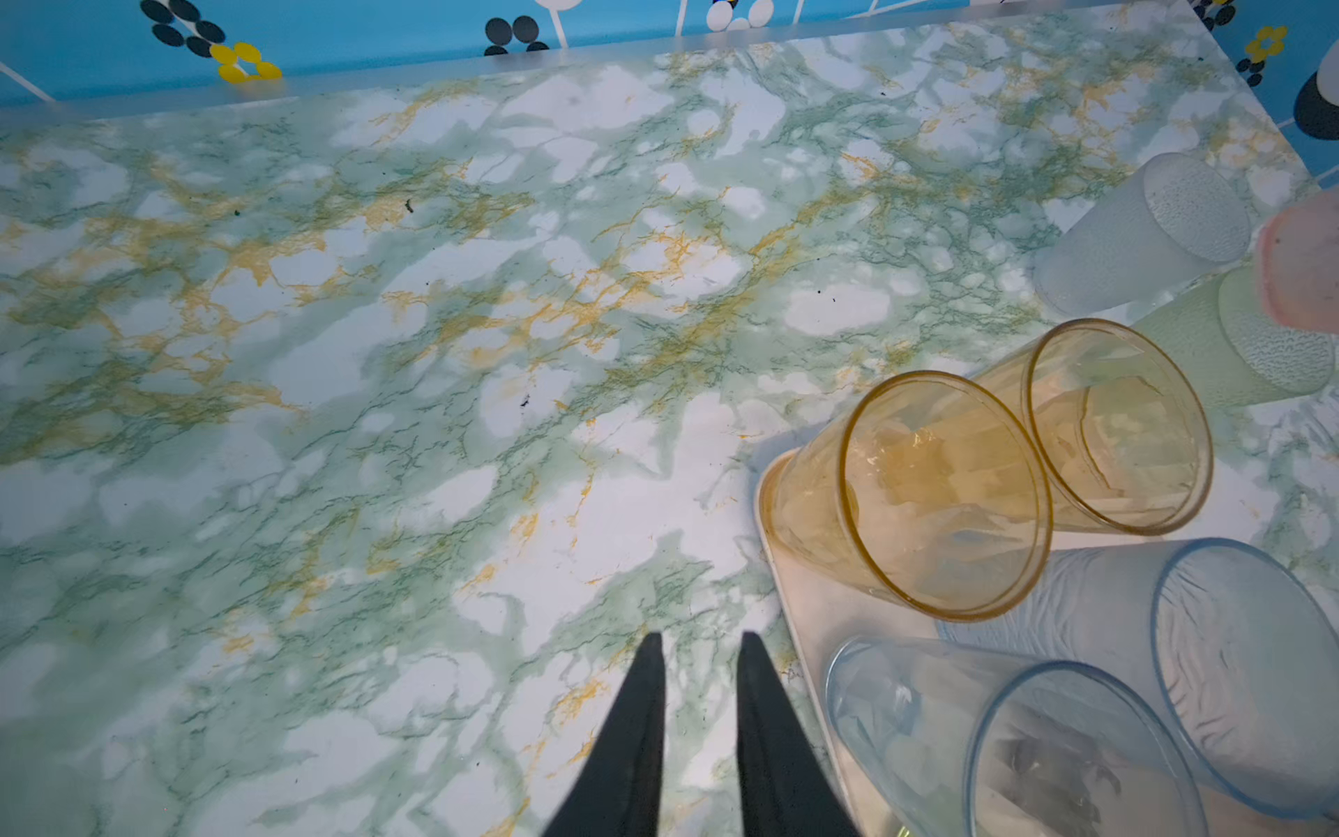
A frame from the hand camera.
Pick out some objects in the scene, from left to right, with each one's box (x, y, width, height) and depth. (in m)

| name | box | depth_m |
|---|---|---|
| white tray | [754, 450, 183, 387] | 0.285 |
| frosted white cup | [1034, 153, 216, 164] | 0.288 |

